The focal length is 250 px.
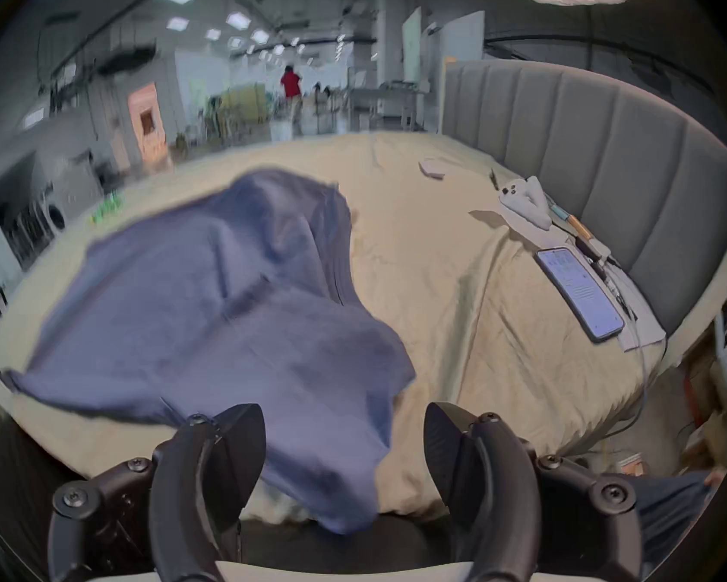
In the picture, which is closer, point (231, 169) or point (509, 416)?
point (509, 416)

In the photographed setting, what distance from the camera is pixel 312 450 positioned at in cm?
13.4

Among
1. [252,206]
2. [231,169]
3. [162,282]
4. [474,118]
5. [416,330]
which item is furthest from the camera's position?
[474,118]

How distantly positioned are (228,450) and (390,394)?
0.378ft

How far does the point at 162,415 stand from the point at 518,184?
0.639 m

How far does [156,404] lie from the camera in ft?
0.459

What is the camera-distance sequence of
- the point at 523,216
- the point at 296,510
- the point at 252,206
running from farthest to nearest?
the point at 523,216 > the point at 252,206 > the point at 296,510

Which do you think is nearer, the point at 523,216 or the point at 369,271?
the point at 369,271

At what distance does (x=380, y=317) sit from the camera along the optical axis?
0.228 metres

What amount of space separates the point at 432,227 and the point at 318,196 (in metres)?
0.175

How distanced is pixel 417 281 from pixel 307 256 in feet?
0.398

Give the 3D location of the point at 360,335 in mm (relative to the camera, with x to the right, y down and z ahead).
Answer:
(-2, 34, 186)

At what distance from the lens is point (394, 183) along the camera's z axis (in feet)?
1.443

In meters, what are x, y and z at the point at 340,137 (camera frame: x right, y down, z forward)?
(-0.071, -0.532, 0.743)

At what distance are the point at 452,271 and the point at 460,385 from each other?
5.60 inches

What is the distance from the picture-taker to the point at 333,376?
0.165 meters

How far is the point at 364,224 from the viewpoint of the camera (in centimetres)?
33.8

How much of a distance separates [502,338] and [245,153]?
0.881 m

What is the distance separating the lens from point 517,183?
411mm

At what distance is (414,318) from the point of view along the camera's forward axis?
0.228 m

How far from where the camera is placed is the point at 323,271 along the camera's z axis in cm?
25.1

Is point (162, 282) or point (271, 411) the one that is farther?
point (162, 282)

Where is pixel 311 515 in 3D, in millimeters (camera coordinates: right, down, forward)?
(-32, 151, 116)
